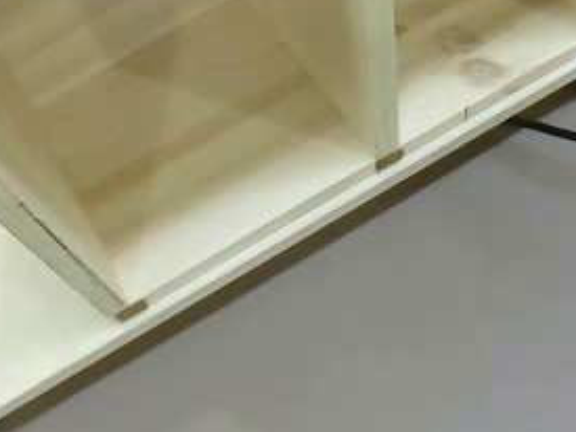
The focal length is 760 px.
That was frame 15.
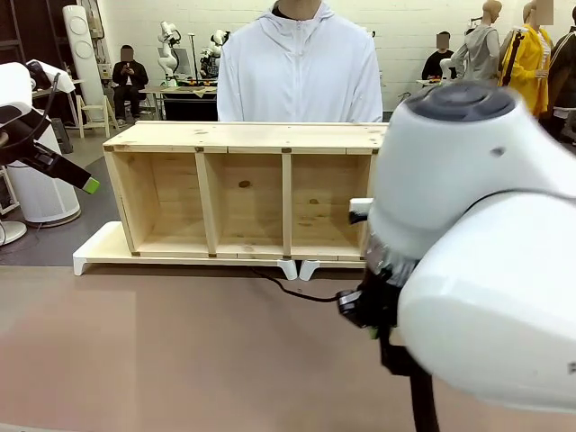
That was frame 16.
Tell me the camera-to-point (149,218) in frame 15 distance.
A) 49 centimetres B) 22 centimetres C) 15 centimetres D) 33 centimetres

A

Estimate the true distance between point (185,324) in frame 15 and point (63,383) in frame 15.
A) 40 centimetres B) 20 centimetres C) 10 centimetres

C

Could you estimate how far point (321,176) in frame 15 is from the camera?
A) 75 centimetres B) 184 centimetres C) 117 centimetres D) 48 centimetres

D

